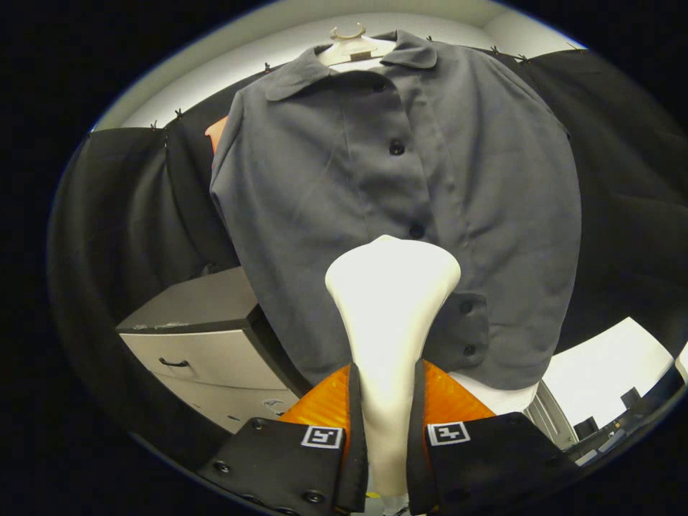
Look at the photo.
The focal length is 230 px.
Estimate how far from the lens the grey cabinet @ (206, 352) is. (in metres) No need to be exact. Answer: The grey cabinet @ (206, 352) sits about 0.33 metres away.
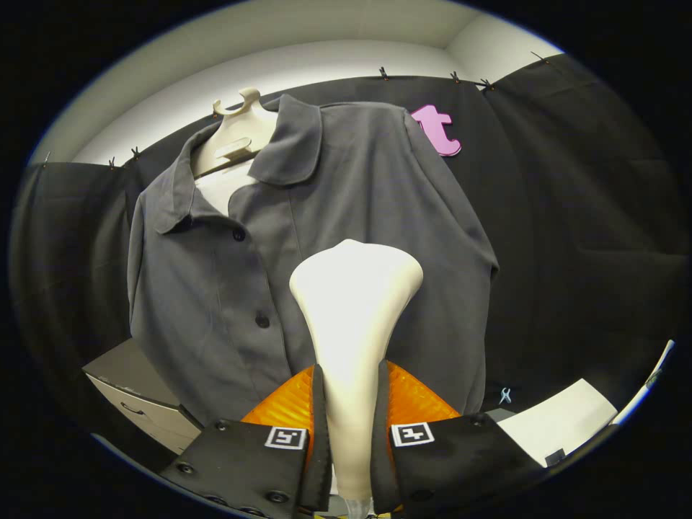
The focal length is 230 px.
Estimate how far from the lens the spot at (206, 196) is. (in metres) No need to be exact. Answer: The spot at (206, 196) sits about 0.22 metres away.
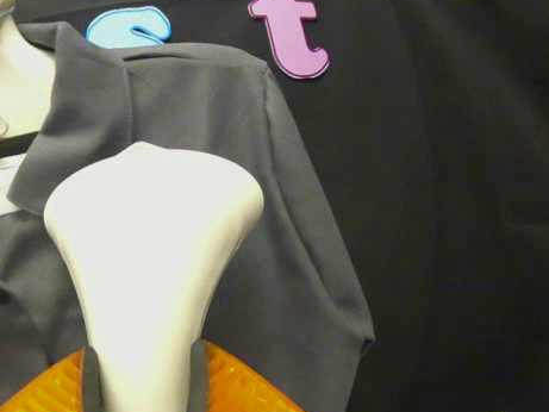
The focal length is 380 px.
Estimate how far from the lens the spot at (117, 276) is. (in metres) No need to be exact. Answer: The spot at (117, 276) sits about 0.13 metres away.
